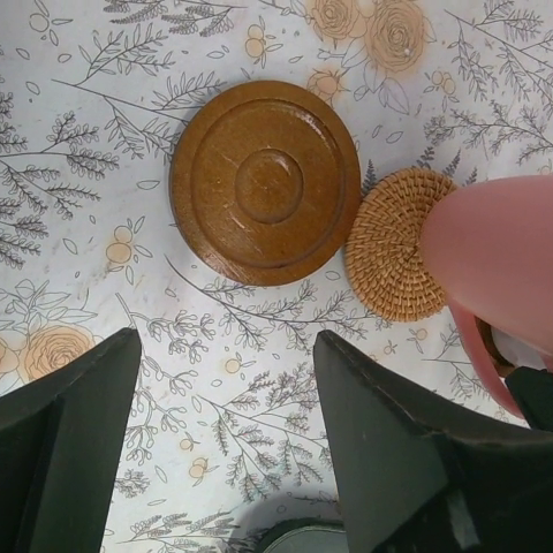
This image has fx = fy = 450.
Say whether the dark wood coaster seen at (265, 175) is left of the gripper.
no
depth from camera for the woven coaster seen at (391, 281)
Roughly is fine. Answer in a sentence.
Along the camera's viewing axis, the woven coaster seen at (391, 281) is 281 mm out.
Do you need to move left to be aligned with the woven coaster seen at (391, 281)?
no
